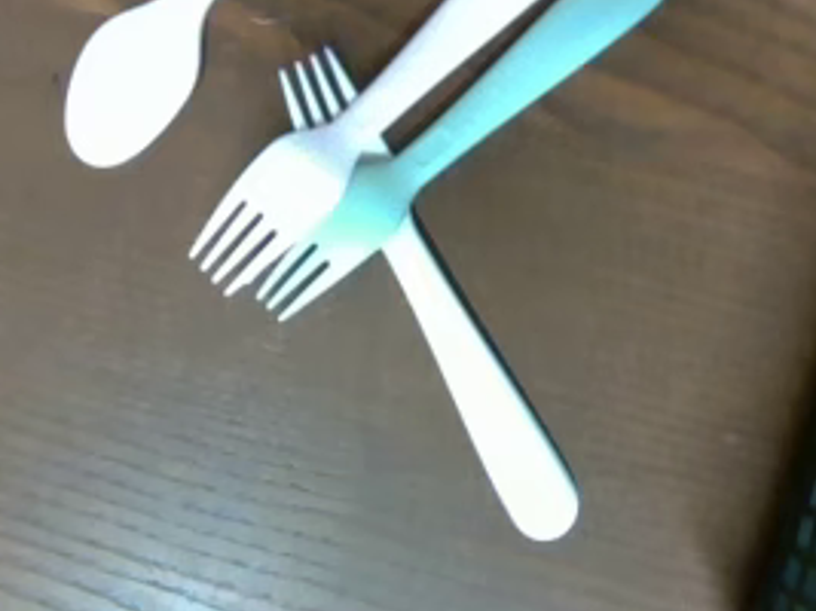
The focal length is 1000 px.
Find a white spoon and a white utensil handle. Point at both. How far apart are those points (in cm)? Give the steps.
White spoon: at (132, 77), depth ≈ 29.5 cm
White utensil handle: at (514, 444), depth ≈ 30.5 cm
Difference in the image plane ≈ 15.9 cm
Depth difference = 30.5 − 29.5 = 1.0 cm
Distance = √(difference in the image plane² + depth difference²) = √(15.9² + 1.0²) = 15.9 cm
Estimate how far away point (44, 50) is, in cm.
29.7
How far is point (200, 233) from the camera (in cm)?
30.0
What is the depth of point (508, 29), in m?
0.304
